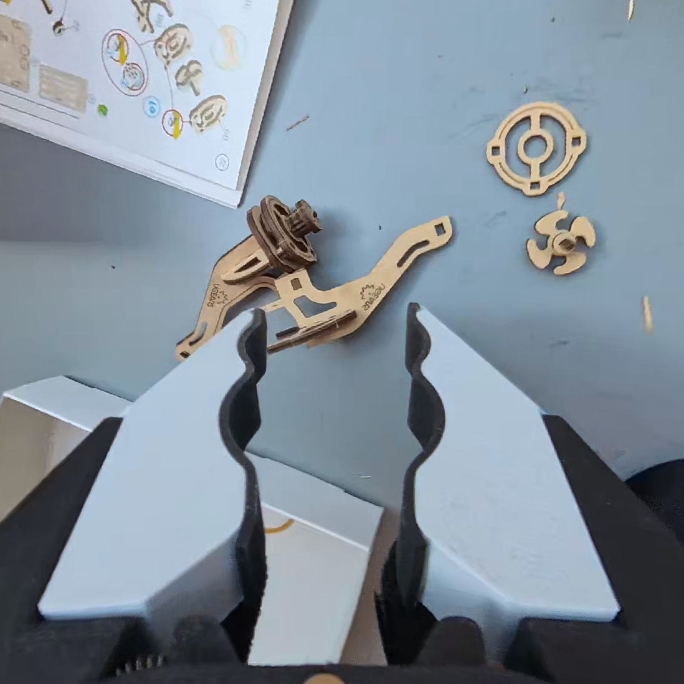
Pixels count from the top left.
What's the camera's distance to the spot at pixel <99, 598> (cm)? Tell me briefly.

Roughly 6.3 centimeters from the viewpoint.

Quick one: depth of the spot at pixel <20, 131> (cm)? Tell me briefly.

It's 22.8 centimeters away.

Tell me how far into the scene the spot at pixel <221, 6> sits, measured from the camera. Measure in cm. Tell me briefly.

About 18.8 centimeters from the camera.

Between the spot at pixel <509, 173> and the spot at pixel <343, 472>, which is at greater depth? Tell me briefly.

It would be the spot at pixel <343, 472>.

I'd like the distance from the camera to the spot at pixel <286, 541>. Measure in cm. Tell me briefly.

22.8 centimeters.

